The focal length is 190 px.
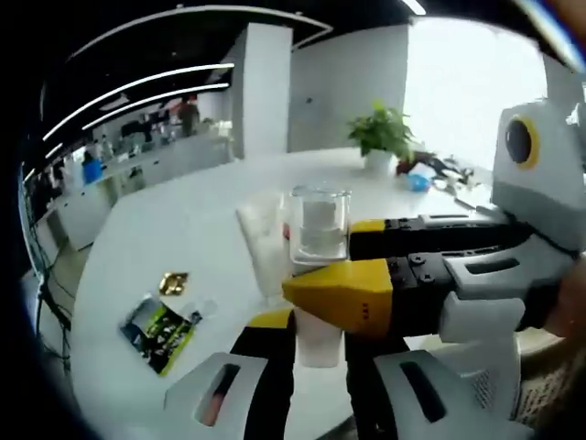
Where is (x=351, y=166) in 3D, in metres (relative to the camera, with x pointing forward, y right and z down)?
(1.016, 0.216, -0.323)

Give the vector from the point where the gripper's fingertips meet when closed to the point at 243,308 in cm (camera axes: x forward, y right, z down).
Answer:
(16.3, -11.1, 8.7)

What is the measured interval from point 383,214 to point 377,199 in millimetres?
106

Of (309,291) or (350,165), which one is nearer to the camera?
(309,291)

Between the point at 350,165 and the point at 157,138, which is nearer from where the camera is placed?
the point at 350,165

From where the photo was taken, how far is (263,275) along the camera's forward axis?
0.251 meters

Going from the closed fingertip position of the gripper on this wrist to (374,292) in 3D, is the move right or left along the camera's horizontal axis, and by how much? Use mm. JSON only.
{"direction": "right", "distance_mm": 23}

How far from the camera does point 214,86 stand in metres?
3.699

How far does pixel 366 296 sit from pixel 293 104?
351.1 centimetres

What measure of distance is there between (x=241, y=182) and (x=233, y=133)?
7.842ft

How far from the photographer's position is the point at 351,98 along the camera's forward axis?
2277 millimetres

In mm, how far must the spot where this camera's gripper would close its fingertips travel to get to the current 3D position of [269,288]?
160

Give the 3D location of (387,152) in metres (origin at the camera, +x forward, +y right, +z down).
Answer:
(0.838, 0.366, -0.350)

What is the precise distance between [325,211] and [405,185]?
34.35 inches

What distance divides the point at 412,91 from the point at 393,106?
34.8 centimetres

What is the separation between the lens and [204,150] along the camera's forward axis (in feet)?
3.323

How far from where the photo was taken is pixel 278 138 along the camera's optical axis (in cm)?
275.8

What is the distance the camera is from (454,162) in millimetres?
1077

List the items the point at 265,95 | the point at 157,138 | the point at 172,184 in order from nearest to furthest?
1. the point at 172,184
2. the point at 265,95
3. the point at 157,138

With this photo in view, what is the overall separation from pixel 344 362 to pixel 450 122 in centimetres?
234.1

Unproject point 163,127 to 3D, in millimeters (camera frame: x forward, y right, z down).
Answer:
(2993, -3341, -2195)

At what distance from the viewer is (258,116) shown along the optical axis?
92.53 inches

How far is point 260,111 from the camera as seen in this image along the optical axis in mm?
2322

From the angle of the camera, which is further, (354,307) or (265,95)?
(265,95)

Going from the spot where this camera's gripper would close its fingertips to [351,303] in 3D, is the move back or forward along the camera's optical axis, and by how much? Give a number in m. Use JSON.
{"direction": "back", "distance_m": 0.060}

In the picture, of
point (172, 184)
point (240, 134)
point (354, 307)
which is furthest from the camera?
point (240, 134)

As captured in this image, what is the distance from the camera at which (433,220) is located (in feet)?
0.318
